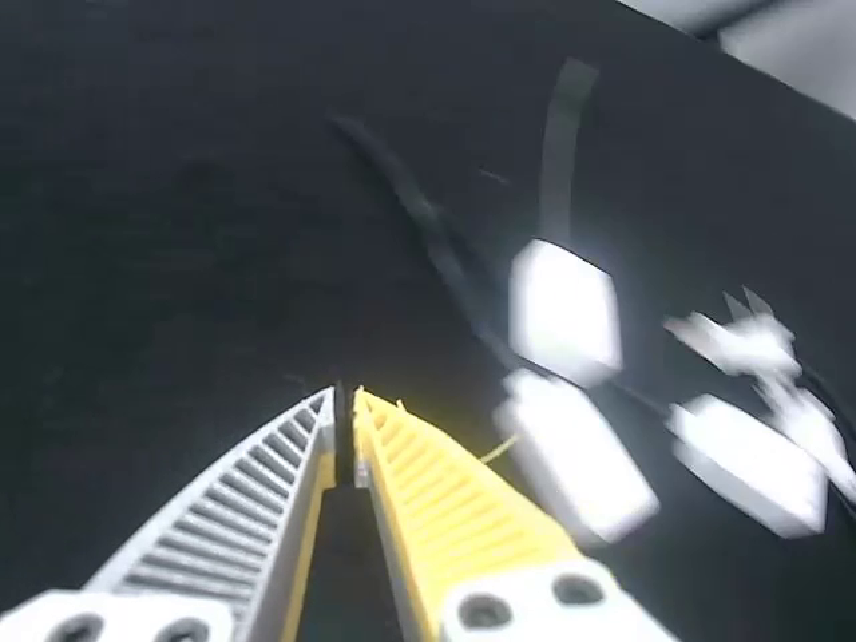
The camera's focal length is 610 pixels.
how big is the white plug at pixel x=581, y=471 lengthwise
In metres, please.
Approximately 0.06m
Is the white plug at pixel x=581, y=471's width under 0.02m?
No
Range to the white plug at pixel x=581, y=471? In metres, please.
Approximately 0.20m
